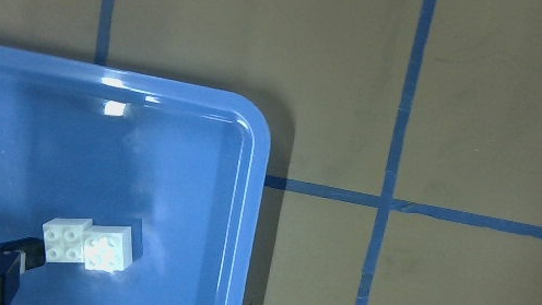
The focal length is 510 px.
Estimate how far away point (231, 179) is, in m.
0.415
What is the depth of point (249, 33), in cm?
39.4
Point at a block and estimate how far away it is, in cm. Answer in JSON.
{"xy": [62, 233], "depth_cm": 40.7}
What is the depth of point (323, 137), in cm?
40.8
